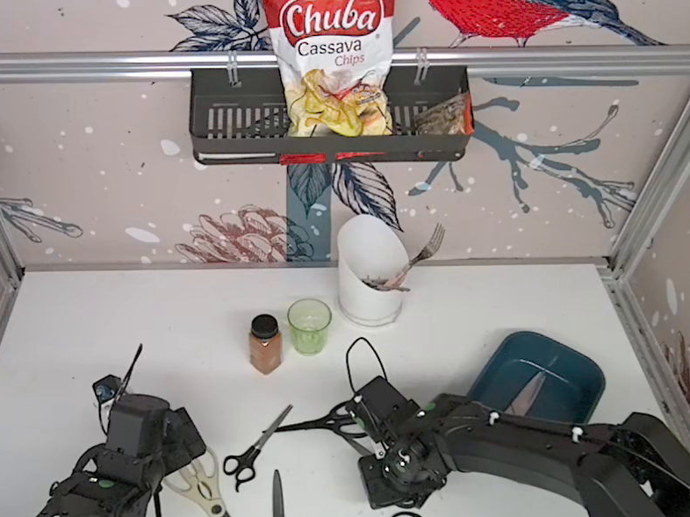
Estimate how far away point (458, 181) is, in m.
1.166
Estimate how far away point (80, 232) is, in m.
1.228
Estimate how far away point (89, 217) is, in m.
1.201
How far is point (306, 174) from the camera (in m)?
1.145
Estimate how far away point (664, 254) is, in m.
1.165
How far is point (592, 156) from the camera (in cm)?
112.9
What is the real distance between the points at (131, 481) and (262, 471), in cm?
30.9
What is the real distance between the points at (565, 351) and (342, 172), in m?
0.486
